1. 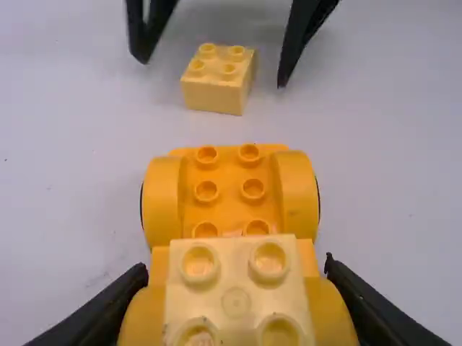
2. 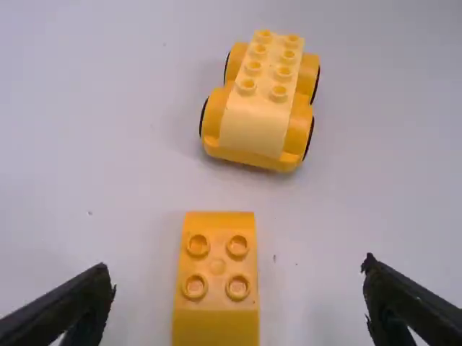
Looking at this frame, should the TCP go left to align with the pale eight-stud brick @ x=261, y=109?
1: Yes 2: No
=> 2
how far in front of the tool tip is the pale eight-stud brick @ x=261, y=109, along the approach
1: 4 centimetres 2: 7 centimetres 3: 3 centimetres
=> 2
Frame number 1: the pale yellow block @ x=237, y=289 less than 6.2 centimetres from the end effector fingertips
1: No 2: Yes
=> 2
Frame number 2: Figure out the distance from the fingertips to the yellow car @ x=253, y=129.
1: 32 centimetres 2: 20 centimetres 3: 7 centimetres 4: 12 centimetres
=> 3
